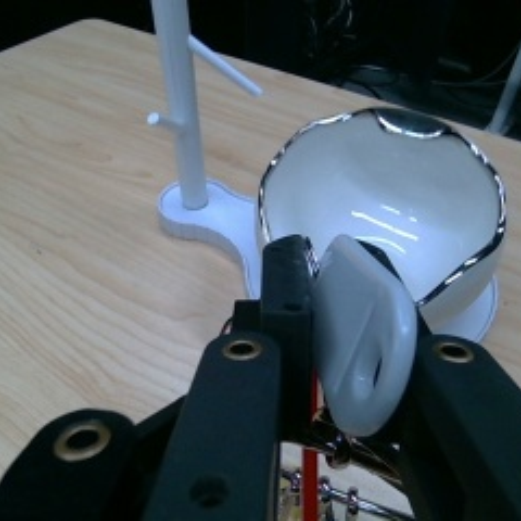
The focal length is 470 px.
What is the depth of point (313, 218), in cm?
28.1
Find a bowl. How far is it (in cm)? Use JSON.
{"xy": [376, 176], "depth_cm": 28.4}
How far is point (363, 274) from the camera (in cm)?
8.8
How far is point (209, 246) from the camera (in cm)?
35.5
